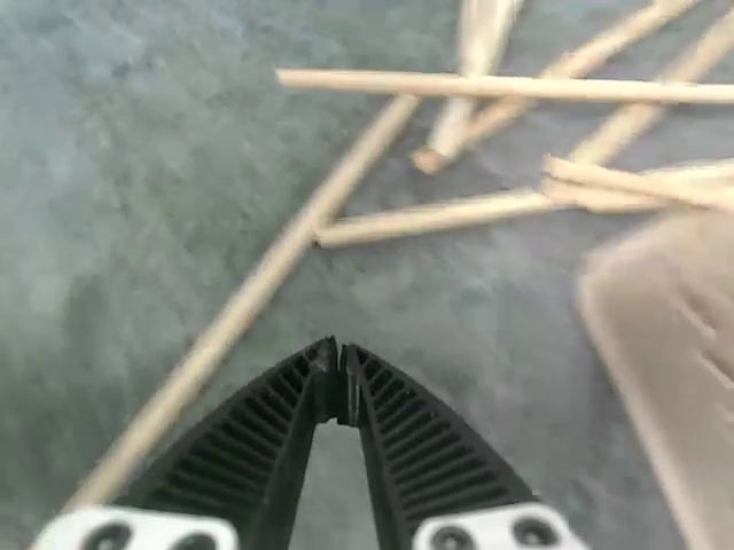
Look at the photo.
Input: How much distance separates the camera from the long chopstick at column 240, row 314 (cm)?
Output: 16.9 centimetres
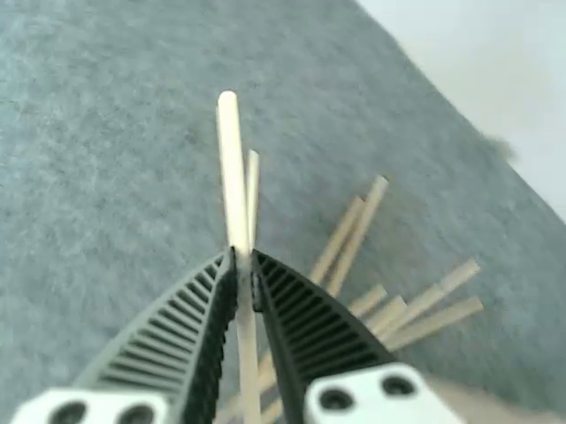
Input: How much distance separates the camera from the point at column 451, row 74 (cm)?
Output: 35.7 centimetres
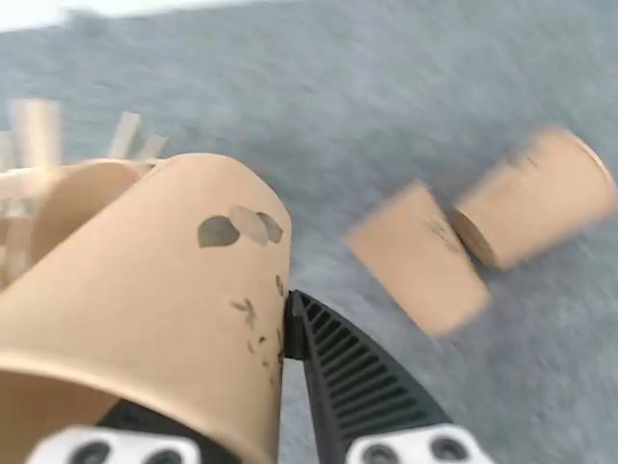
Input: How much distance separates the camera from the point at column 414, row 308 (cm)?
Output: 30.0 centimetres
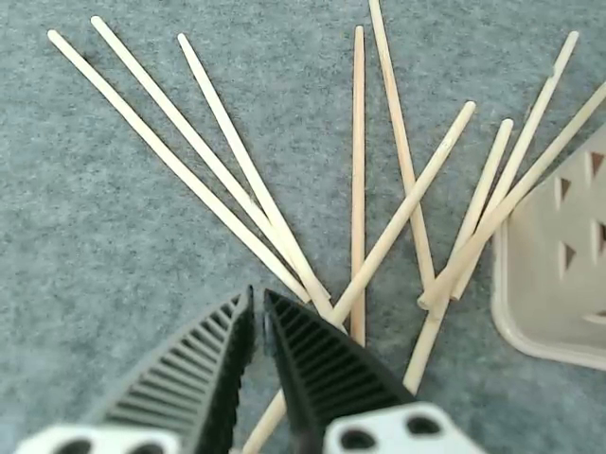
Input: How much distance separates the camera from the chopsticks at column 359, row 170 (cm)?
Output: 20.4 centimetres
